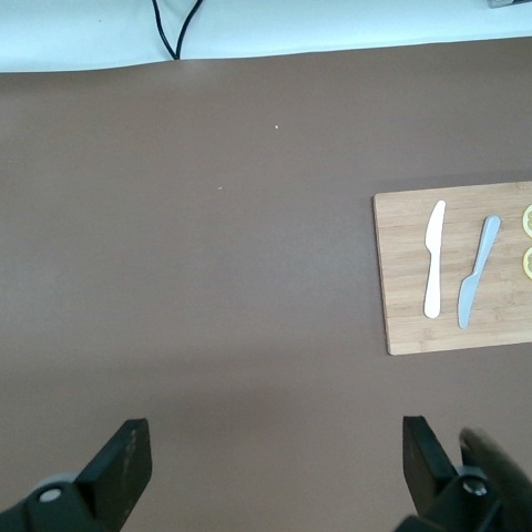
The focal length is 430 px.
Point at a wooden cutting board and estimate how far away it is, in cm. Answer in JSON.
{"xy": [514, 310], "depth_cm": 63.1}
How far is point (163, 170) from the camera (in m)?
0.64
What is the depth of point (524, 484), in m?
0.10
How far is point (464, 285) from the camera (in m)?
0.63
